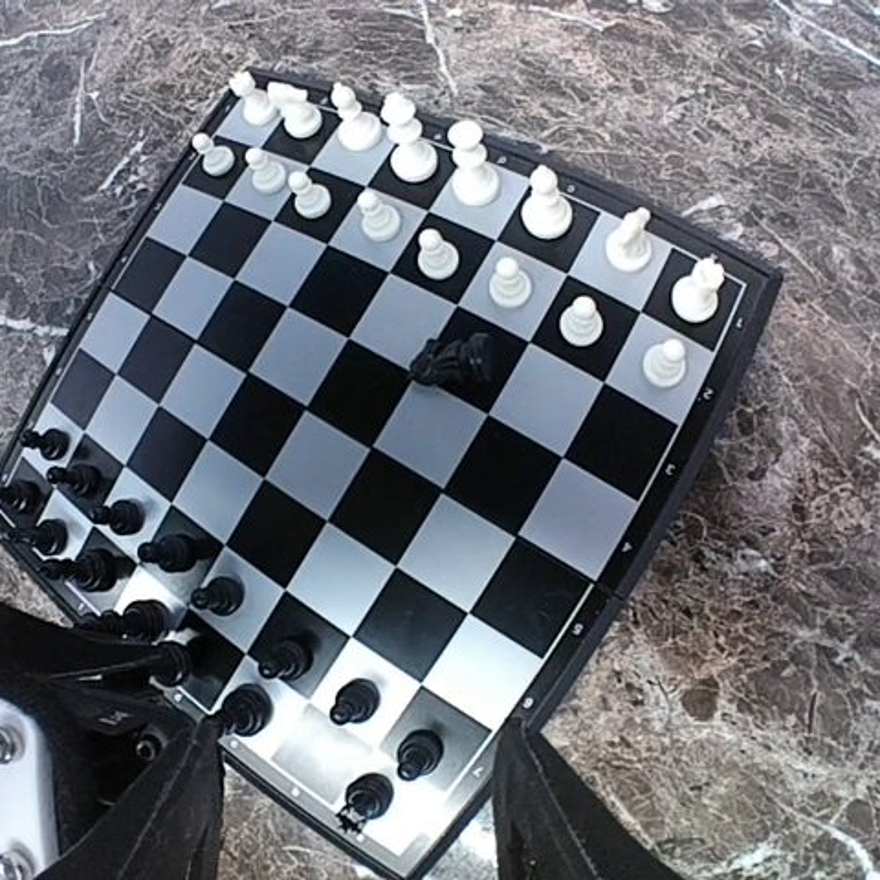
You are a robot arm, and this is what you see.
From the hand's current position, the board @ (455, 539) is to the right.
The side-to-side move that centers the gripper on the small black pawn @ (52, 444) is 15 centimeters left.
Depth-wise, along the approach, the board @ (455, 539) lies in front of the fingers by 12 centimeters.
The forward distance from the fingertips along the approach axis to the small black pawn @ (52, 444) is 19 centimeters.
